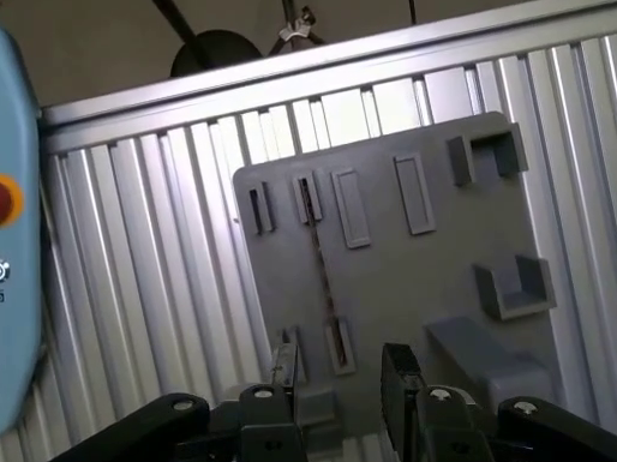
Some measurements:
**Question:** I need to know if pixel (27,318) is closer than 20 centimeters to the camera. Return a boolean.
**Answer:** False

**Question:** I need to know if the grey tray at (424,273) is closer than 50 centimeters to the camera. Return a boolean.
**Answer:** True

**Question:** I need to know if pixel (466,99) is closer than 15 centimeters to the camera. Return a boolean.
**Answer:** False

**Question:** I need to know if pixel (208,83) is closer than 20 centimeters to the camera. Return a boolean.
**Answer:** False

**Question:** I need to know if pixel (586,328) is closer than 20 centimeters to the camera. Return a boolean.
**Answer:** False

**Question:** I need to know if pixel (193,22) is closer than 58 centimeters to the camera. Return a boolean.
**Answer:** False

